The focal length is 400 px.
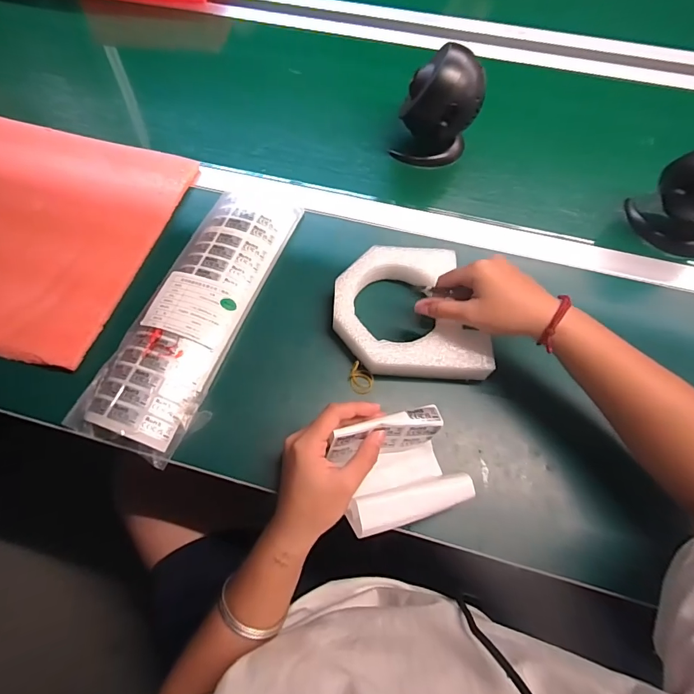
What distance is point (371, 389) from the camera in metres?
0.440

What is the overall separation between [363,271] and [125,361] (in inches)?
10.81

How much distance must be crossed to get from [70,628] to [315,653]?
140.0cm

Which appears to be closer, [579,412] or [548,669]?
[548,669]

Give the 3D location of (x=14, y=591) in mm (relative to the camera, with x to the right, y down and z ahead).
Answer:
(-978, 712, 1177)

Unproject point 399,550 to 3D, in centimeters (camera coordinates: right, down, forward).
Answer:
(7.0, 27.8, 59.2)

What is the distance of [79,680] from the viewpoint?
1.239 metres

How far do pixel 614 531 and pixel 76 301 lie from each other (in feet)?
1.999

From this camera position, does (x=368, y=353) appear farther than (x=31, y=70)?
No

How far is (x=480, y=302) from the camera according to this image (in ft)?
1.267

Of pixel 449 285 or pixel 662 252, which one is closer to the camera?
pixel 449 285

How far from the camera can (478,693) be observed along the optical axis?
0.905 feet

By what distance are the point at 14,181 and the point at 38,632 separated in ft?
4.489

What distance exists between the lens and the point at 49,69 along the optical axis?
0.981m

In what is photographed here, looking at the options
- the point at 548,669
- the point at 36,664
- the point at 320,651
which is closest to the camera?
the point at 548,669

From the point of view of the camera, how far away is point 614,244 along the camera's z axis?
60.5cm

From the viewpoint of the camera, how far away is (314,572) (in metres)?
0.592

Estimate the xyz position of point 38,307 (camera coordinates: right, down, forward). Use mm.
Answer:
(-353, -46, 434)

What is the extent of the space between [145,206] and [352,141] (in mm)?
311

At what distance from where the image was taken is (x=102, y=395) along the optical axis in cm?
39.6

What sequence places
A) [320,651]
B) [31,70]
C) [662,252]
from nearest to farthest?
[320,651] → [662,252] → [31,70]

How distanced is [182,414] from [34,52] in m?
1.197

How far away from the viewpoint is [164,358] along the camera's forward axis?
0.408 m
